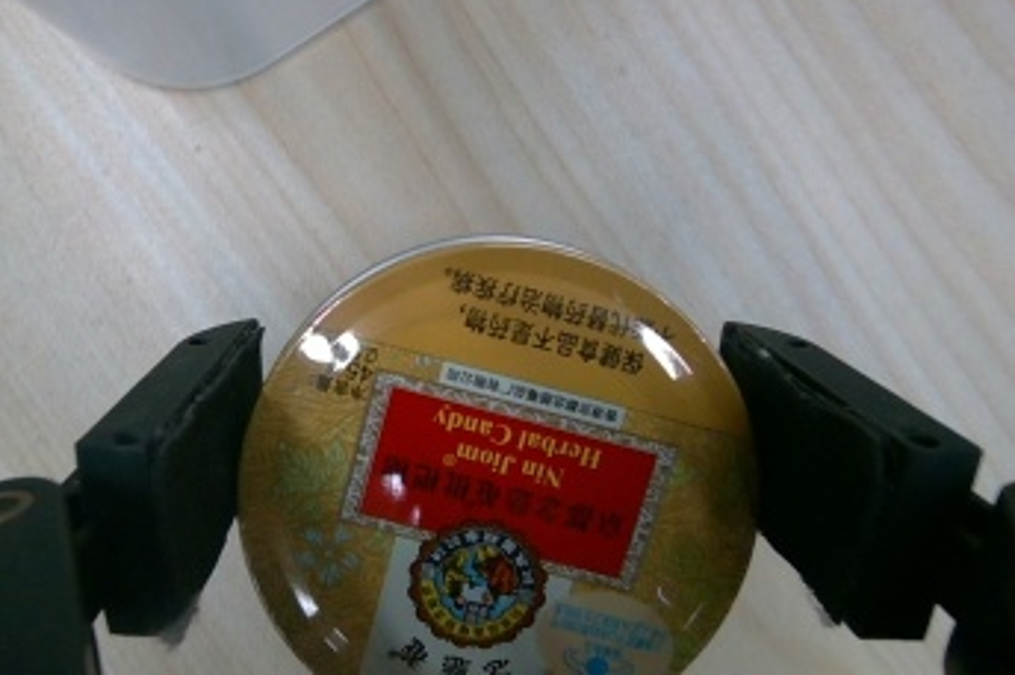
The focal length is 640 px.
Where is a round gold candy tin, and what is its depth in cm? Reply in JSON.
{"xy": [497, 520], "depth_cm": 7.4}
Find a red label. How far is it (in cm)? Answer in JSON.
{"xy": [470, 464], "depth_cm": 7.3}
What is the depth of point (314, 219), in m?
0.127
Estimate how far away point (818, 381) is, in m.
0.074
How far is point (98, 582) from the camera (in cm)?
6.5
